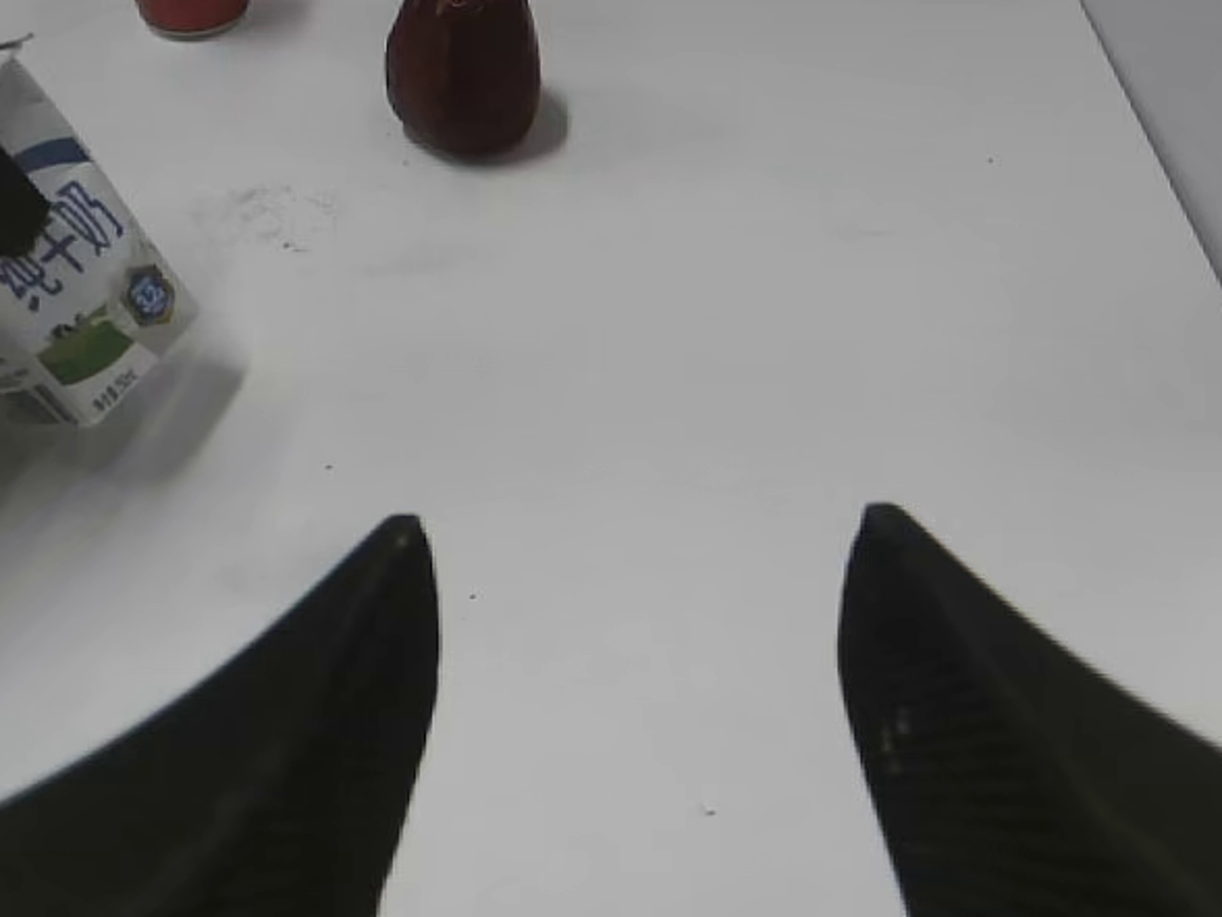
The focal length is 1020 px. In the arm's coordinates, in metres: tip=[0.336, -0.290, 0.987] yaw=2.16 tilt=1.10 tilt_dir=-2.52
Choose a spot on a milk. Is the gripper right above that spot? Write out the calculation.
Milk: at (71, 273)
Where the gripper would land: below the image
Offset right in the image ≈ -0.188 m
Offset up in the image ≈ 0.180 m
Image right, in the arm's axes = (cos(yaw), sin(yaw)) = (cos(2.16), sin(2.16)) = (-0.556, 0.831)
Image up, in the arm's axes = (-sin(yaw), cos(yaw)) = (-0.831, -0.556)
Move = offset right × image right + offset up × image up = -0.188 × (-0.556, 0.831) + 0.180 × (-0.831, -0.556) = (-0.045, -0.256) m
Target = tip + move = (0.336, -0.290) + (-0.045, -0.256) = (0.291, -0.546) m
Distance to move = √((-0.045)² + (-0.256)²) = 0.260 m
Lined up (within 0.02 m)? 0.260 ≥ 0.02, so no
